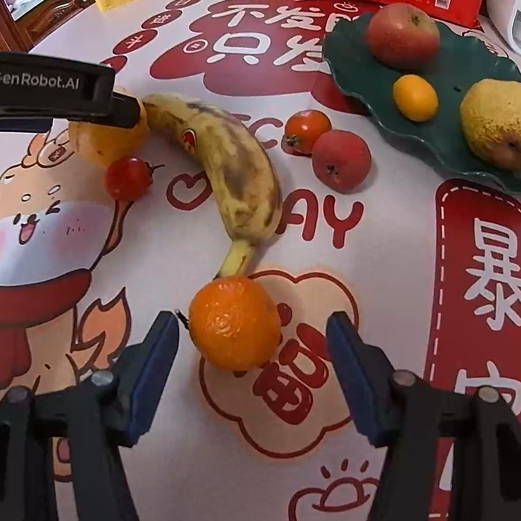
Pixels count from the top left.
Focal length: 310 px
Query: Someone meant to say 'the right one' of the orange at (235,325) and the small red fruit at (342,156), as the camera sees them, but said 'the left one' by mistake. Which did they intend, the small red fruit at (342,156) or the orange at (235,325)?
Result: the small red fruit
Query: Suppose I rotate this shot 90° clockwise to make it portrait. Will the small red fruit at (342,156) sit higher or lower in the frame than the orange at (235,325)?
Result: lower
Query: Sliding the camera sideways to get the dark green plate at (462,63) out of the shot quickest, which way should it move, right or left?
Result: left
